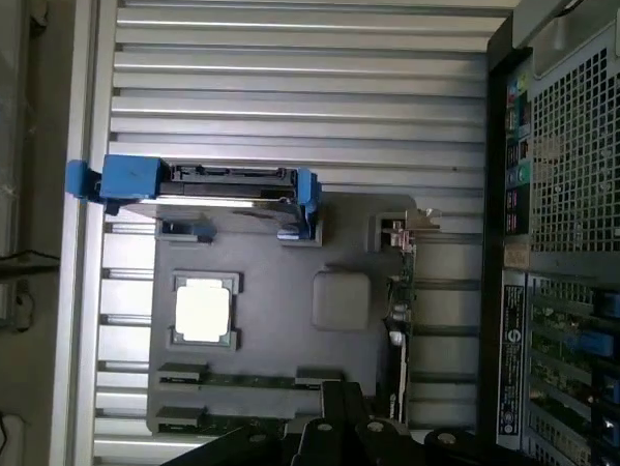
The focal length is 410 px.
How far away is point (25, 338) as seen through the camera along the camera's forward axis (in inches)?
47.74

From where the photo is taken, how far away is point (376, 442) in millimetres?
96

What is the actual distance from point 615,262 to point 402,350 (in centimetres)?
12.7

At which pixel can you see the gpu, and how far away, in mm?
(401, 327), 270 mm

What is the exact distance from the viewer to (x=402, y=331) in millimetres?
267

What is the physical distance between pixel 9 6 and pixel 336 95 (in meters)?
1.27

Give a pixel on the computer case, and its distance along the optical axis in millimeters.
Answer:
[568, 140], 252 millimeters

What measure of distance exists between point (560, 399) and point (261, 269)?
0.24 meters

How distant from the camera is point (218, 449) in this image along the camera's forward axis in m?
0.09

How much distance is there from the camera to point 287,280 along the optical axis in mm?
342

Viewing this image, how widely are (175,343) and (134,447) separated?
0.10 meters

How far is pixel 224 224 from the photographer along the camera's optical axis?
283mm

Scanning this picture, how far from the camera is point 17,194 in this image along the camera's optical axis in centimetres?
110.6

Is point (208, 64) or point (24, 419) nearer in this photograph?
point (208, 64)

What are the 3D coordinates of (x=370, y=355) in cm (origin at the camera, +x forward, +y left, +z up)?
(33.9, -5.0, -10.3)

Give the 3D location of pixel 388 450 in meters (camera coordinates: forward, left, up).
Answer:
(0.091, -0.018, -0.049)

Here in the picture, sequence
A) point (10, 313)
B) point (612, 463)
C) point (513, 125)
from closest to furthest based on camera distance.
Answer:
point (612, 463)
point (513, 125)
point (10, 313)

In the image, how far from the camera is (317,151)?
0.35 meters

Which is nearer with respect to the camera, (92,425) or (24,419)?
(92,425)

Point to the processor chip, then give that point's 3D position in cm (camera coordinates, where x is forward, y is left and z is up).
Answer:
(205, 310), at (32.6, 8.4, -6.2)
